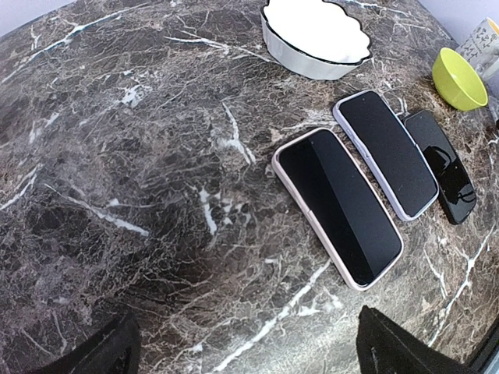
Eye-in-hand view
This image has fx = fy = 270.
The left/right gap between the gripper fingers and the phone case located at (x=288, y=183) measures 4 cm right.
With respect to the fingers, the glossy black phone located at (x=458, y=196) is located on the right.
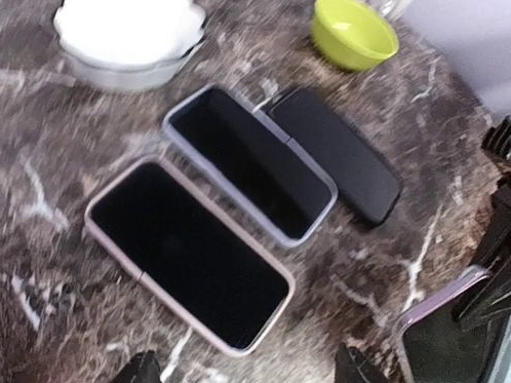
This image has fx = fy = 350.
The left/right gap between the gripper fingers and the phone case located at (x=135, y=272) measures 7 cm left.
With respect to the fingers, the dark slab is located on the left.
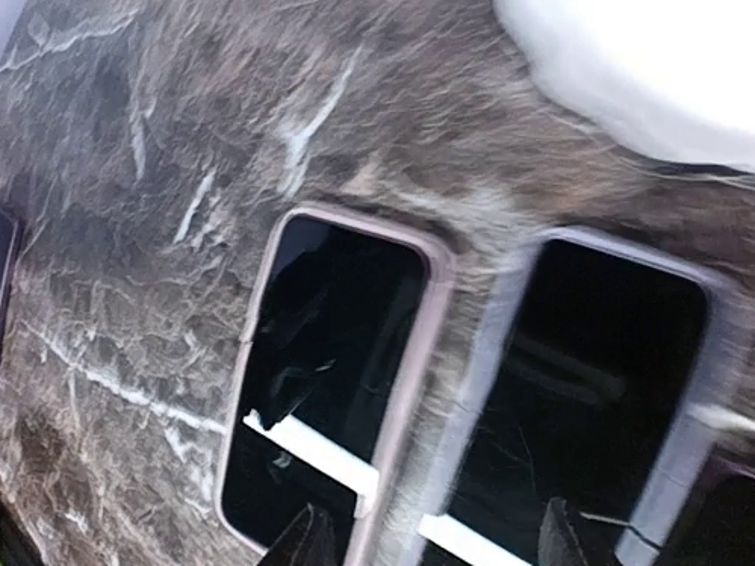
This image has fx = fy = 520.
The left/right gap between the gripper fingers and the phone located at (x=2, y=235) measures 35 cm left.
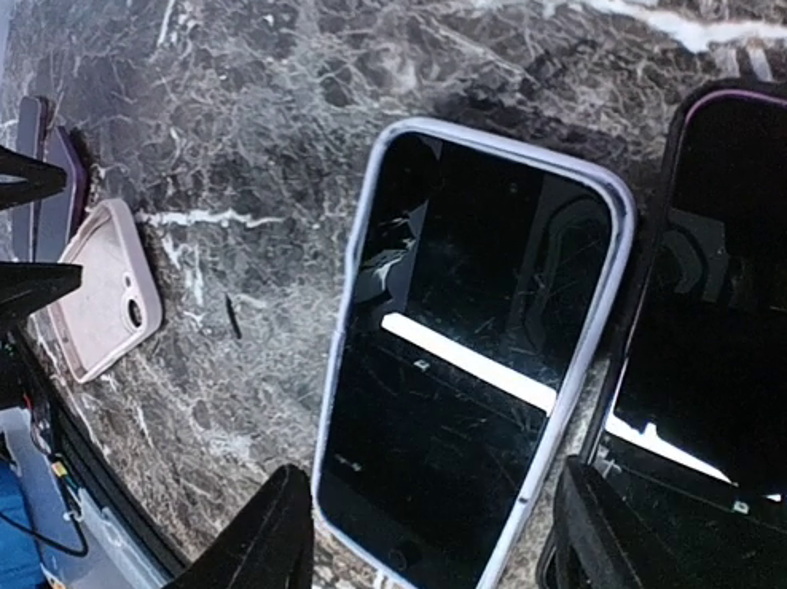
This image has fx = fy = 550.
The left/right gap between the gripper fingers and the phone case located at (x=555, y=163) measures 3 cm right.
